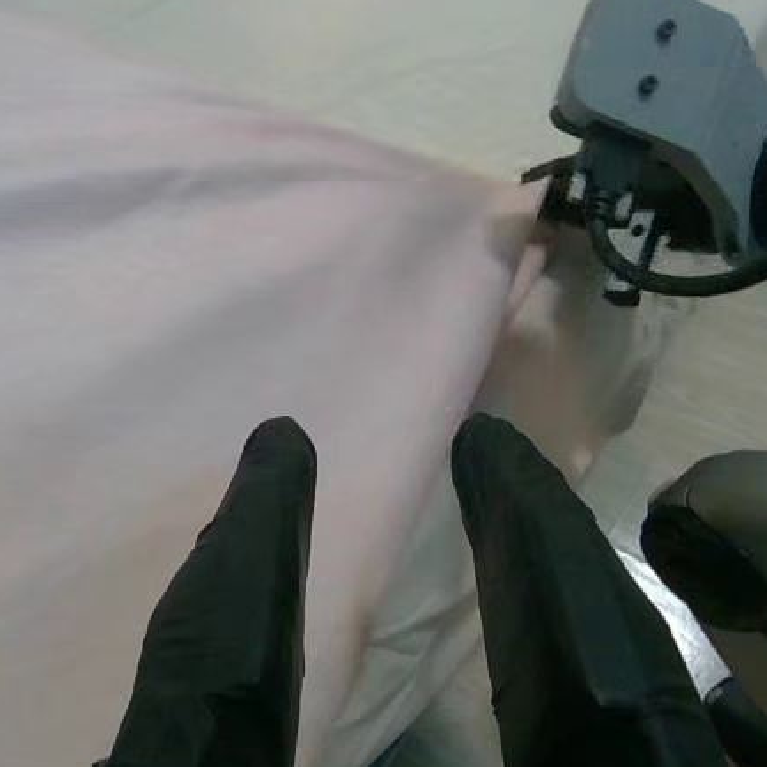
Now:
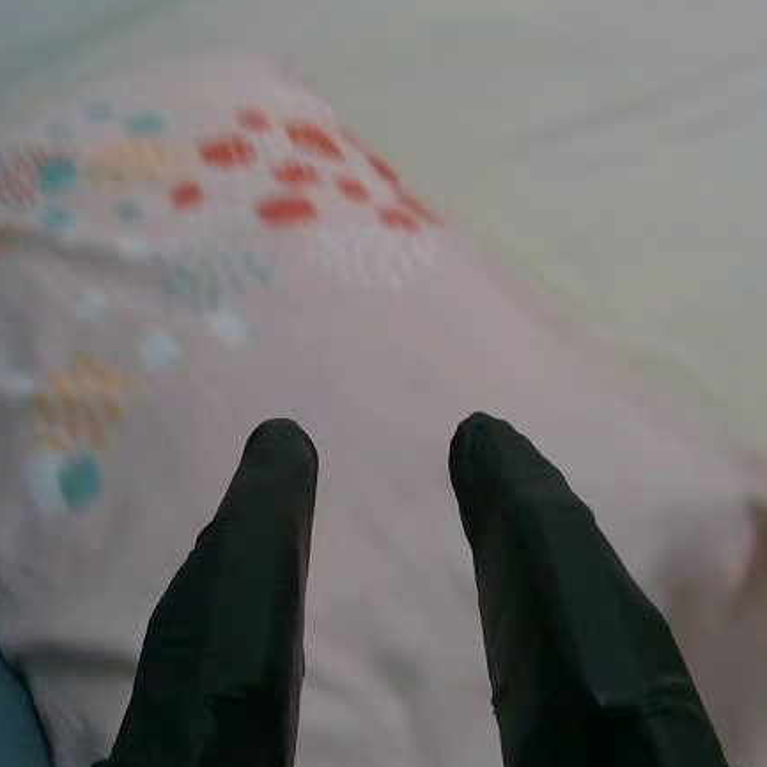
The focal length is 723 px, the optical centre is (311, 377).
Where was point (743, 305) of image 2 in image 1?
[475, 72]
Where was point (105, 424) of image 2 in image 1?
out of view
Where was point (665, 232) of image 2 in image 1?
[374, 24]
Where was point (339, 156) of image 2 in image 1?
out of view
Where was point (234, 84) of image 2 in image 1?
out of view
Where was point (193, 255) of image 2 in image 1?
out of view
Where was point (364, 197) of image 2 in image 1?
out of view
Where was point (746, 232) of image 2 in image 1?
[459, 6]
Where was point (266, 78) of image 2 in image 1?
out of view
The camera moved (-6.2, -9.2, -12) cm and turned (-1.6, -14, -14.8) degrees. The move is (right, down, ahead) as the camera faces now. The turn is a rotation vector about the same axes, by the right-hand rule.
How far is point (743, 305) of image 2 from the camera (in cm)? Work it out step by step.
In image 1: (475, 72)
Lens distortion: small
With the camera's turn undone = (475, 72) rotated by (1.6, 14, 14.8) degrees = (765, 97)
Disparity in y = 97 - 305 = -208 px
Pixels from centre = 97 - 377 = -280 px
Depth = (focal length * move down - pixels from centre * move ahead) / disparity = (723 * (-9.2) - (-280) * (-12)) / (-208) = (-6651.6 - 3360) / (-208) = -10011.6 / (-208) = 48.1 cm
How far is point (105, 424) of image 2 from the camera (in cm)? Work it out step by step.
In image 1: out of view, so can't triangulate
Estimated depth: about 32.7 cm
